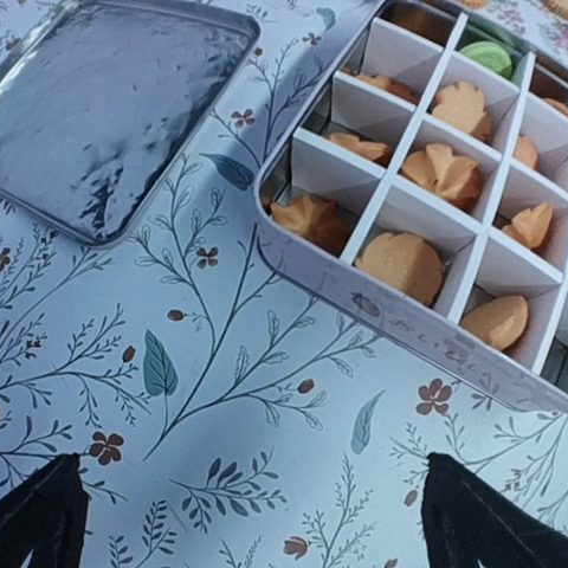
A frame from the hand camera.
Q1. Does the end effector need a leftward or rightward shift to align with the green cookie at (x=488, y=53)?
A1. Right

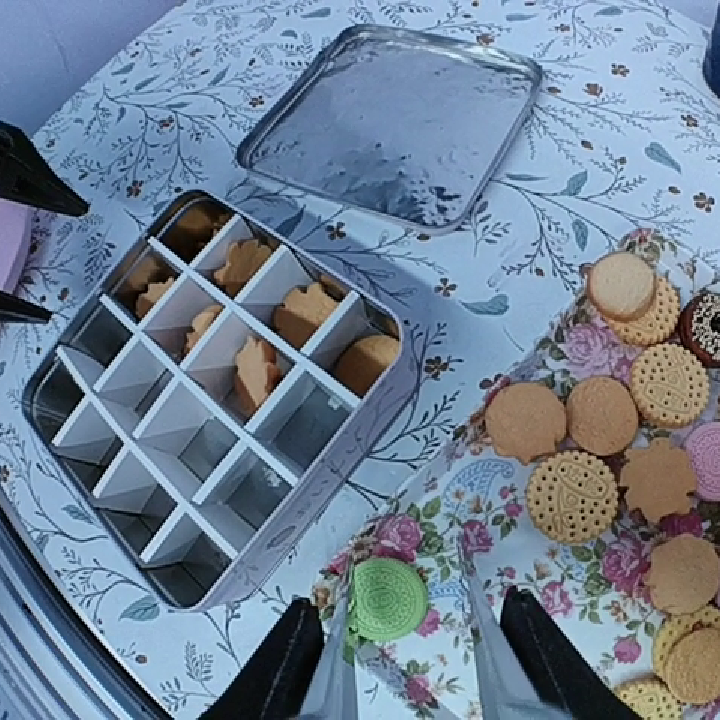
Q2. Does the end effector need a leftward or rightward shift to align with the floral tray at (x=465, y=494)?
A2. Right

